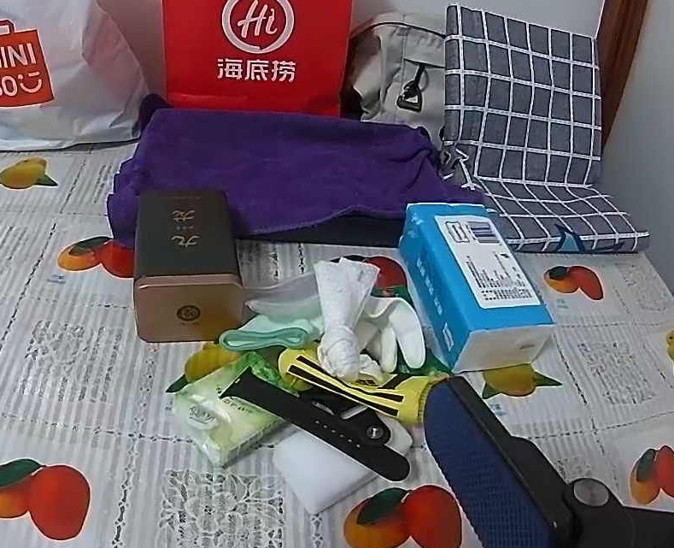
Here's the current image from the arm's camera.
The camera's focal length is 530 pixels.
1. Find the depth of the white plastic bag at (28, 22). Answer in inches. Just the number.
16.6
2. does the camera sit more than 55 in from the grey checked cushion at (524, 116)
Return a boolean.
false
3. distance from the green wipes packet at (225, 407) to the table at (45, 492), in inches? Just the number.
5.3
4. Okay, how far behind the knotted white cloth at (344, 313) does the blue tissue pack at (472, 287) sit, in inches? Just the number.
2.8
